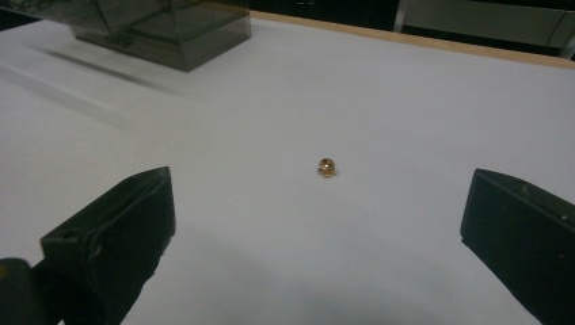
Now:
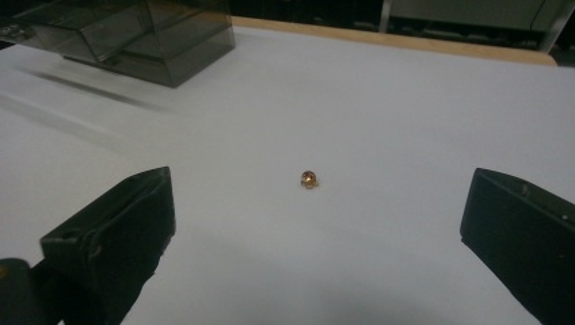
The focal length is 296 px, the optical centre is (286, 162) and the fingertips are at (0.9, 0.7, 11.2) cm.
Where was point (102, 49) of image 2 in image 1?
[116, 23]
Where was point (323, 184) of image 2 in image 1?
[341, 174]
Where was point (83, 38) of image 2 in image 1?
[98, 9]
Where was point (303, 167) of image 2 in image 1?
[320, 155]
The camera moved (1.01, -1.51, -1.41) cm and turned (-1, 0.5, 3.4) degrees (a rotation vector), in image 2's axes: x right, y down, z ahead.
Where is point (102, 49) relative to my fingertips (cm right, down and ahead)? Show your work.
Same point in image 1: (116, 23)
Lens distortion: small
Corrected for the turn = (116, 23) rotated by (1, -0.5, -3.4) degrees = (103, 26)
Disparity in y = 26 - 49 = -23 px
Pixels from centre = 26 - 162 = -136 px
Depth = (focal length · move down - pixels from centre · move ahead) / disparity = (296 · (-1.51) - (-136) · (-1.41)) / (-23) = (-446.96 - 191.76) / (-23) = -638.72 / (-23) = 27.8 cm
Right of the camera ≈ -17.5 cm
Down from the camera ≈ -10.7 cm
From the fingertips = (right, down, depth) - fingertips = (-17.5, -10.7, 27.8) - (0.9, 0.7, 11.2) = (-18.4, -11.4, 16.6) cm
Between the fingers? no
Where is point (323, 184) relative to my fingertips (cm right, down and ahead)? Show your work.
Same point in image 1: (341, 174)
Lens distortion: small
Corrected for the turn = (341, 174) rotated by (1, -0.5, -3.4) degrees = (339, 166)
Disparity in y = 166 - 184 = -18 px
Pixels from centre = 166 - 162 = 4 px
Depth = (focal length · move down - pixels from centre · move ahead) / disparity = (296 · (-1.51) - 4 · (-1.41)) / (-18) = (-446.96 - (-5.64)) / (-18) = -441.32 / (-18) = 24.5 cm
Right of the camera = (x - centre x) · depth / focal length = (323 - 286) · 24.5 / 296 = 3.1 cm
Down from the camera = (y - centre y) · depth / focal length = (184 - 162) · 24.5 / 296 = 1.8 cm
From the fingertips = (right, down, depth) - fingertips = (3.1, 1.8, 24.5) - (0.9, 0.7, 11.2) = (2.2, 1.1, 13.3) cm
Between the fingers? no
